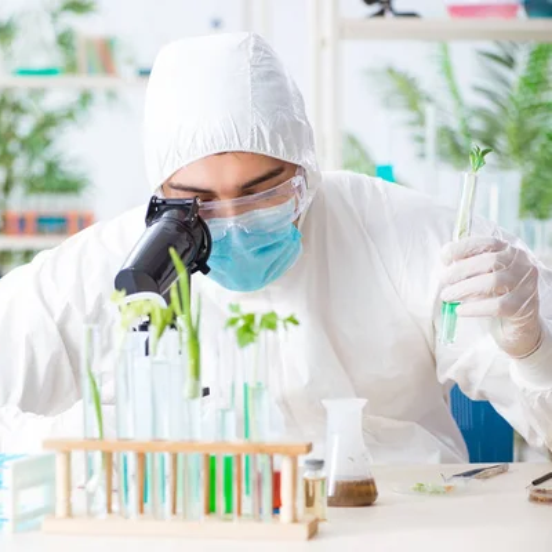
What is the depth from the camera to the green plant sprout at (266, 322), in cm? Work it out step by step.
Edge pixels: (229, 311), (299, 323)
Physical size across the line of sight: about 6.2 cm
Size in the image = sqrt((299 - 229)^2 + (323 - 311)^2) = 71 px
Focal length: about 1900 px
Distance = focal length * physical size / size in the image = 1900 * 6.2 / 71 = 165.9 cm
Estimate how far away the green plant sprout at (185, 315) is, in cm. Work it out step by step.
Edge pixels: (171, 249), (199, 396)
Physical size across the line of sight: about 13.1 cm
Size in the image = sqrt((199 - 171)^2 + (396 - 249)^2) = 150 px
Distance = focal length * physical size / size in the image = 1900 * 13.1 / 150 = 165.9 cm
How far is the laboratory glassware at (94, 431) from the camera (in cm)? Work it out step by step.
Edge pixels: (94, 325), (93, 514)
Physical size across the line of sight: about 16.8 cm
Size in the image = sqrt((94 - 93)^2 + (514 - 325)^2) = 189 px
Distance = focal length * physical size / size in the image = 1900 * 16.8 / 189 = 168.9 cm
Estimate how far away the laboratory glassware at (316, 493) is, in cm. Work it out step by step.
Edge pixels: (315, 458), (317, 519)
Physical size across the line of sight: about 5.4 cm
Size in the image = sqrt((317 - 315)^2 + (519 - 458)^2) = 61 px
Distance = focal length * physical size / size in the image = 1900 * 5.4 / 61 = 168.2 cm
